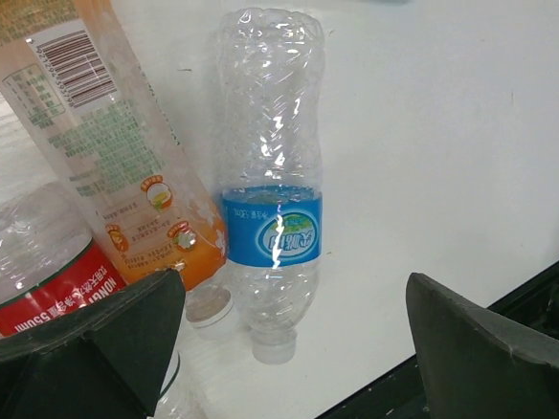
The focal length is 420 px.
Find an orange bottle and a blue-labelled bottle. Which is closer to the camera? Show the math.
Orange bottle: pixel (100, 134), depth ≈ 19.0 cm
Blue-labelled bottle: pixel (271, 191), depth ≈ 27.3 cm
Comparison: 19.0 < 27.3
Answer: orange bottle
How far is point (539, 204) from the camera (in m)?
0.46
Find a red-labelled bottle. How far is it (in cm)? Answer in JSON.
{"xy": [29, 268], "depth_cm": 19.3}
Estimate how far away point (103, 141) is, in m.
0.19
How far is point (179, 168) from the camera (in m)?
0.22
